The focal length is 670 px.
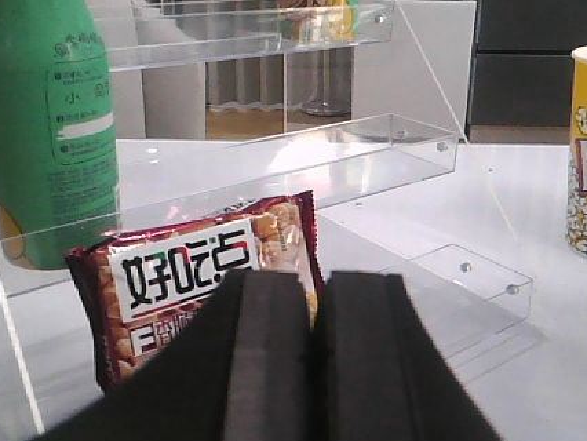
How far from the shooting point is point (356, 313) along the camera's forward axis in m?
0.100

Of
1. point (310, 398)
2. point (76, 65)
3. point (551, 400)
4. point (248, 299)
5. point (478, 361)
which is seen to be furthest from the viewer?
point (478, 361)

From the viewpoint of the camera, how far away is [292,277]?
0.115m

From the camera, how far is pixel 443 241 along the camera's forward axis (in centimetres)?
64.2

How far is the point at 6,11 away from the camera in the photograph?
1.073 feet

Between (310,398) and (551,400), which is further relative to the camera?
(551,400)

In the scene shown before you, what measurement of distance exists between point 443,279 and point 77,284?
33.1 cm

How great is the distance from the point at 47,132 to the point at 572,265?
1.494ft

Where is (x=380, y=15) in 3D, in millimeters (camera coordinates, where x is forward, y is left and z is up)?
(539, -71, 167)

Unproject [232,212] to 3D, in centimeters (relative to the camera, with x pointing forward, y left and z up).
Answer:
(38.0, 3.4, 0.4)

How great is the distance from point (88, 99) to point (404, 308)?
0.283 metres

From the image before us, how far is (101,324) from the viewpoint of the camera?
33.7 centimetres

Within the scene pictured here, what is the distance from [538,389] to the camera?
1.440ft

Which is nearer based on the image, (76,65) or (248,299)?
(248,299)

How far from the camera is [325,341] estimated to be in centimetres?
9.4

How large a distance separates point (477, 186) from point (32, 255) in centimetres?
55.0

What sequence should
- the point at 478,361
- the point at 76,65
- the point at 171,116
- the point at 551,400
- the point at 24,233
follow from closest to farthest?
the point at 76,65, the point at 24,233, the point at 551,400, the point at 478,361, the point at 171,116

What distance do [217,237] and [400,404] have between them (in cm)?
28.9

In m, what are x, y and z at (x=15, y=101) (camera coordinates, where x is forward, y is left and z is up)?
(0.335, 0.136, 0.059)

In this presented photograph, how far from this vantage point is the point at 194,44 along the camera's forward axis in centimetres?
45.2

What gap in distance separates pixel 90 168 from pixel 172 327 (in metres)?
0.094

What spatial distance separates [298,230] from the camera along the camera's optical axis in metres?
0.397
